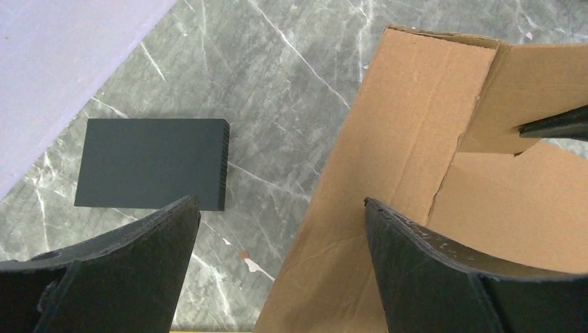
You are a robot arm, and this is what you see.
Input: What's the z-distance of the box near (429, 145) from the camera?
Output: about 15.2 centimeters
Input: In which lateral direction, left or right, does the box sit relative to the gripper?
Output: right
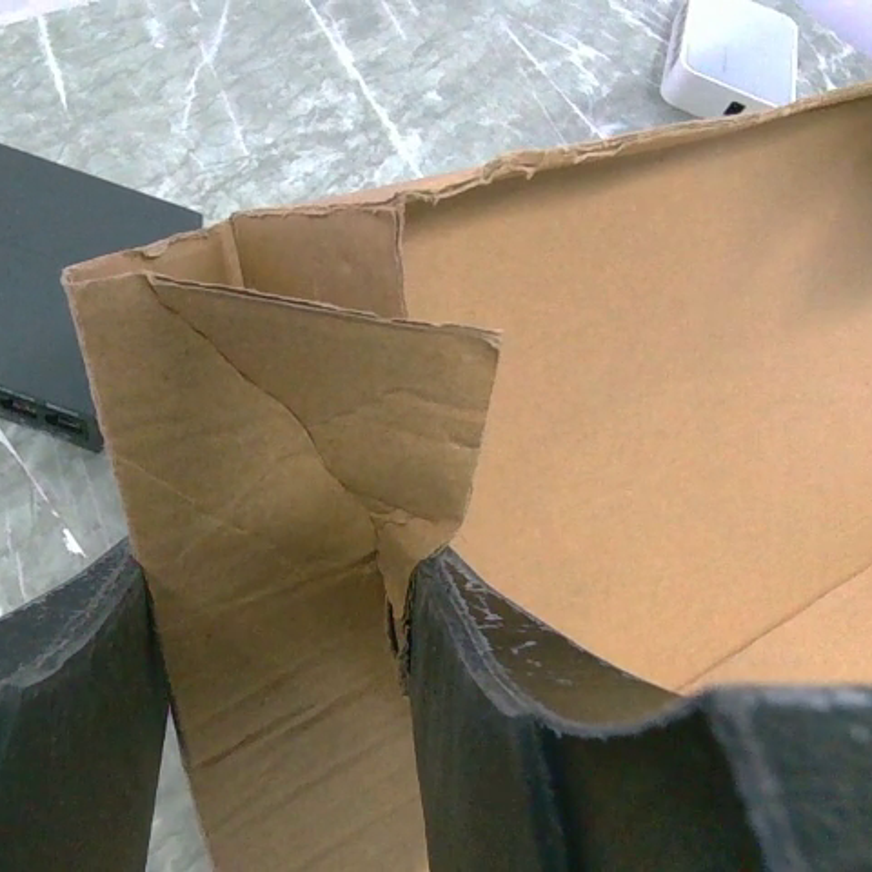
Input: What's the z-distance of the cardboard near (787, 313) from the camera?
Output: about 25.7 centimeters
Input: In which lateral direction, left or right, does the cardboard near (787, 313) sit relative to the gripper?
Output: right
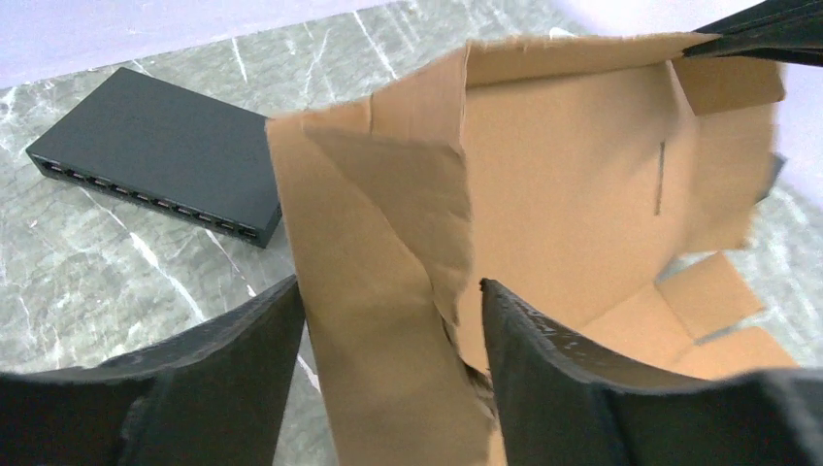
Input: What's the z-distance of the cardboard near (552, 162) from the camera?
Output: about 24.4 centimeters
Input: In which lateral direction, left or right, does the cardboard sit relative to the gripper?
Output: right
